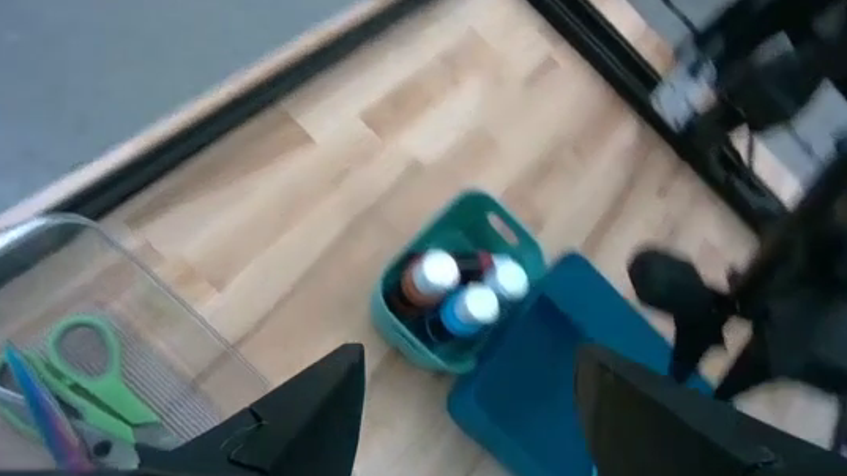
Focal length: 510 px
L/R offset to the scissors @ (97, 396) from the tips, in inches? Centering the tool tip on the scissors @ (97, 396) calls for a sideways translation of 8.9 inches left.
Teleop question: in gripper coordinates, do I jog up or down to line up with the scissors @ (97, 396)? In the end effector's frame, pointing straight at the scissors @ (97, 396) requires the gripper to move down.
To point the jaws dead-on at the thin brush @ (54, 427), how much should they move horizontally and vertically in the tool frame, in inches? The in-plane displacement from the gripper axis to the thin brush @ (54, 427) amounts to 9.4 inches left and 5.5 inches down.
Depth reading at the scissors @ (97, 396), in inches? From the lens, the scissors @ (97, 396) are about 13.0 inches away.
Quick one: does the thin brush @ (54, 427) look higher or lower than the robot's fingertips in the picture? In the picture, the thin brush @ (54, 427) appears lower than the robot's fingertips.
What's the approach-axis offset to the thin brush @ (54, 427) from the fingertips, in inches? The approach-axis offset between the TCP and the thin brush @ (54, 427) is 6.4 inches.
